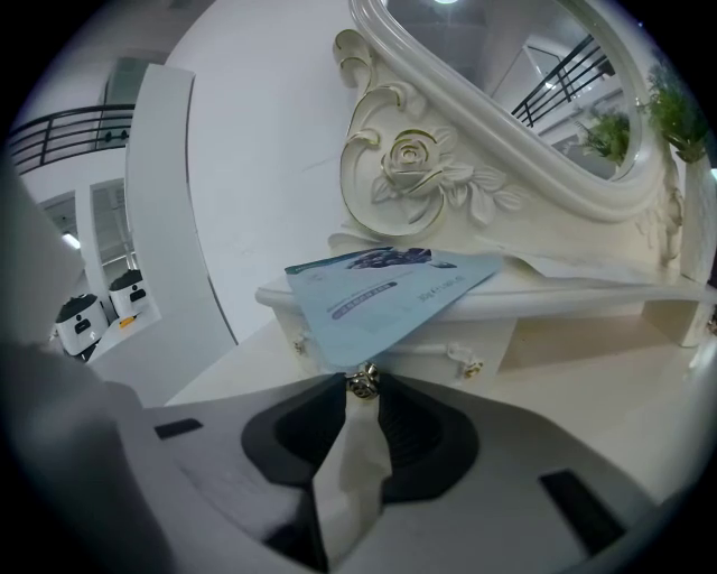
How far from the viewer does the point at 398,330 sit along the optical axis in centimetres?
5.6

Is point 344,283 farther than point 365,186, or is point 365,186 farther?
point 365,186

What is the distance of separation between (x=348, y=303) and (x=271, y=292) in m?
0.068

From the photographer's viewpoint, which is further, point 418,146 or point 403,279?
point 418,146

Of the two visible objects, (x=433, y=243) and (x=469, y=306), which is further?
(x=433, y=243)

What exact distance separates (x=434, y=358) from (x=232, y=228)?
0.572 metres

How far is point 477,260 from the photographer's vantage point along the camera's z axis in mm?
96

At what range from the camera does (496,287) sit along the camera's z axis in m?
0.067

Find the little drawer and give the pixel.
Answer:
[421, 345]

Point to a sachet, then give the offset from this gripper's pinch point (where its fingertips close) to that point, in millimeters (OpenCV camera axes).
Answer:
[382, 293], offset (16, -52, -30)

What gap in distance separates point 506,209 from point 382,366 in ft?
0.647

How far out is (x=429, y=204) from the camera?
161mm

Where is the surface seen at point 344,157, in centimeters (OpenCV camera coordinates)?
(-2.0, -15.2, 16.3)

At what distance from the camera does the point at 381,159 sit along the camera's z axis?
0.489ft

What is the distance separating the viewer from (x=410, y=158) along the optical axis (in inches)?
5.26

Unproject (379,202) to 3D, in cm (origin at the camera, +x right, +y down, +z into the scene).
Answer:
(2.0, -10.2, 18.0)

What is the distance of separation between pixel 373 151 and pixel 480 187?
12.3 centimetres

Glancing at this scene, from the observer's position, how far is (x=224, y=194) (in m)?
0.372

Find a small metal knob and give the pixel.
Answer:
[362, 381]

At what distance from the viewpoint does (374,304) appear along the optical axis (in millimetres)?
70
